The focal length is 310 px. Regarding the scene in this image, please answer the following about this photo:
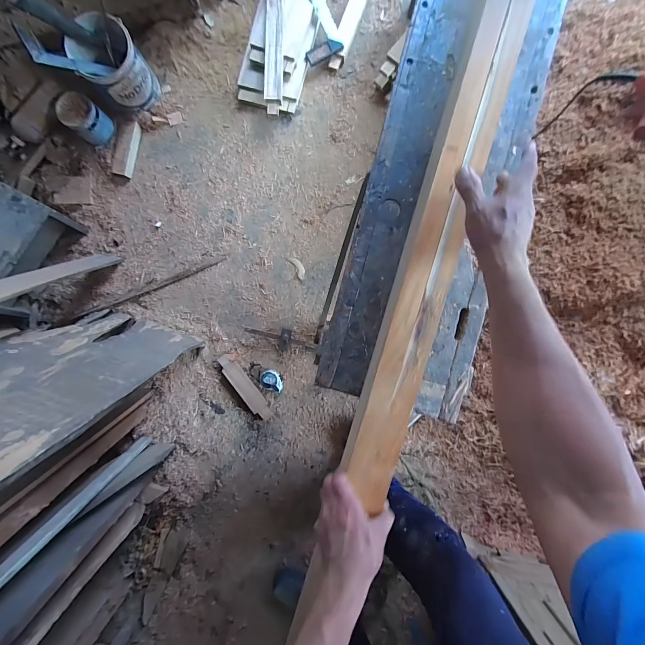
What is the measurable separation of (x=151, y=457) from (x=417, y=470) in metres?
0.84

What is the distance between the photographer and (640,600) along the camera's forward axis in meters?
0.18

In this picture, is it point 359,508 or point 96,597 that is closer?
point 359,508

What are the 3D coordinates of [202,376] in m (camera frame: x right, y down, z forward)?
(-0.413, 0.186, 1.058)

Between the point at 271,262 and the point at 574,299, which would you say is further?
the point at 271,262

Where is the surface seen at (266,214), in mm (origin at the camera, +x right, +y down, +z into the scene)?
(-194, -375, 1063)

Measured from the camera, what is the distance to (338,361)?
1.828 feet

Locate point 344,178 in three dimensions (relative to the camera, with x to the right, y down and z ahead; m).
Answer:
(0.074, -0.495, 1.053)

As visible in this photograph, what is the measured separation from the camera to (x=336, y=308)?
55.9cm

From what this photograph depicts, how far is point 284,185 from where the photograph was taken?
1064 mm

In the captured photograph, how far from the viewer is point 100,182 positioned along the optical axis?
1101 millimetres

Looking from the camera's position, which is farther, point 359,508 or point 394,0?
point 394,0

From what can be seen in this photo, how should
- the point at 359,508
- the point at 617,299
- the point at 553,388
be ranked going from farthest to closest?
the point at 617,299 > the point at 359,508 > the point at 553,388

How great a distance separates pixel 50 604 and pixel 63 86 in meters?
1.42

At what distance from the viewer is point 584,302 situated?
2.443 ft

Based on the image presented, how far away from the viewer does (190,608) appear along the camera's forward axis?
1.13 metres

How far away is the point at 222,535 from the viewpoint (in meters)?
1.06

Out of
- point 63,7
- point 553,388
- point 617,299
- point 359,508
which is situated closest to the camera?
point 553,388

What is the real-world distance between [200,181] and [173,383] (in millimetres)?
709

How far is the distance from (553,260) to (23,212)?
149.8 centimetres

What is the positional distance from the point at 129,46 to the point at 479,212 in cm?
117.4

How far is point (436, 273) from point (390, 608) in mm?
1232

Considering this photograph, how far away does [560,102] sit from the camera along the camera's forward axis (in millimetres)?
879
